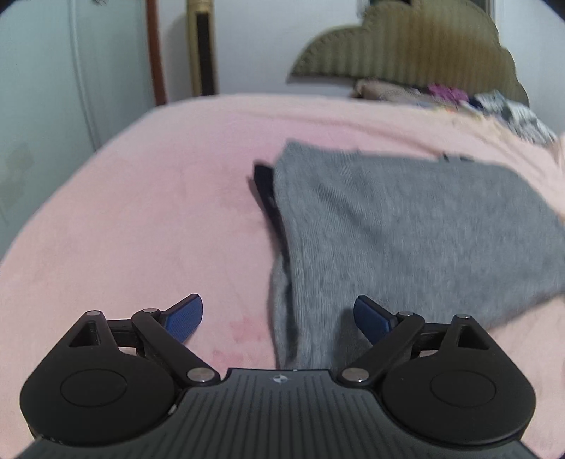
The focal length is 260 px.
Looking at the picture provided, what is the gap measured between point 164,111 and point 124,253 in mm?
530

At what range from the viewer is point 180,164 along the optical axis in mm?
334

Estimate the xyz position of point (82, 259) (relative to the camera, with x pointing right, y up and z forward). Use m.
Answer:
(-0.193, -0.022, 0.203)

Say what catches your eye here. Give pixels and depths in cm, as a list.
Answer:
- pink bedsheet (141,212): 25.4 cm
- grey knit garment (406,230): 19.9 cm
- olive scalloped headboard (406,46): 111.8 cm

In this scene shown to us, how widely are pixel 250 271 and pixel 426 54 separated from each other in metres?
1.735

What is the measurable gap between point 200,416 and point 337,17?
5.391 feet

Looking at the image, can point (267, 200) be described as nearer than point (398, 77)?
Yes

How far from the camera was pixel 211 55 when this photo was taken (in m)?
0.998

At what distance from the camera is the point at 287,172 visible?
0.269m

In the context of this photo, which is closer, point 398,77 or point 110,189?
point 110,189

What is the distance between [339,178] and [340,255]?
10.4 centimetres

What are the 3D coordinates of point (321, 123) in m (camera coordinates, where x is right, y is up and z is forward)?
(0.076, 0.213, 0.461)

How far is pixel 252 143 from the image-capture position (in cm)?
38.0

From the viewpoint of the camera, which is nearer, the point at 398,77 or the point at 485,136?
the point at 485,136

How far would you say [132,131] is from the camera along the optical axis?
1.558 feet

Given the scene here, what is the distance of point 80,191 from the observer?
0.295m

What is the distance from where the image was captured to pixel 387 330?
0.103m

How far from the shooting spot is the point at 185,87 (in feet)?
4.077
